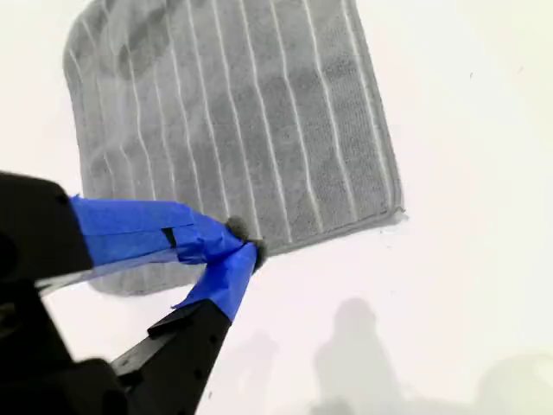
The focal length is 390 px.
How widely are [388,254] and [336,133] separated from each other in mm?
86

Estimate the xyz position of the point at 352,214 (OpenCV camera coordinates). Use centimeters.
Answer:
(4.7, 0.5, 25.2)

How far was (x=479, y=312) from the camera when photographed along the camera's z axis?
0.213m

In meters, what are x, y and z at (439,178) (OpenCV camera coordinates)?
(0.093, -0.017, 0.228)

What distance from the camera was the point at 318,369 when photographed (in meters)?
0.261

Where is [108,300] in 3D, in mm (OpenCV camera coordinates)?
(-170, 93, 389)

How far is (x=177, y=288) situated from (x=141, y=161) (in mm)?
127

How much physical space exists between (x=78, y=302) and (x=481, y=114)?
1.343 feet

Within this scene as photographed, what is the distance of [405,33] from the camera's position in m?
0.247

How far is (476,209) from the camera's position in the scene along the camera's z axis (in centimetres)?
21.7

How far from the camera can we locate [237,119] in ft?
1.010

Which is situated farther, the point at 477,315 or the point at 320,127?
the point at 320,127

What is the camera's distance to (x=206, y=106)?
326mm

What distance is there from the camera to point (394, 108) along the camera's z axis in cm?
24.5

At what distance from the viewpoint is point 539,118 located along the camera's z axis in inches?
8.08

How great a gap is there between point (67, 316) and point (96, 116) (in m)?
0.216

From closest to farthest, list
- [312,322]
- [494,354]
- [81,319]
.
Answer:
[494,354]
[312,322]
[81,319]

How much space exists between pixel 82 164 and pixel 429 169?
364mm

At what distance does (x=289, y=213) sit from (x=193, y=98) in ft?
0.456

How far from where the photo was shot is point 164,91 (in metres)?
0.356

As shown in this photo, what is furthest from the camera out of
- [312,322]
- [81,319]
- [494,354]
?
[81,319]

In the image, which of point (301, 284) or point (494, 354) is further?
point (301, 284)

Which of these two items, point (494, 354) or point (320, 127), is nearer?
point (494, 354)
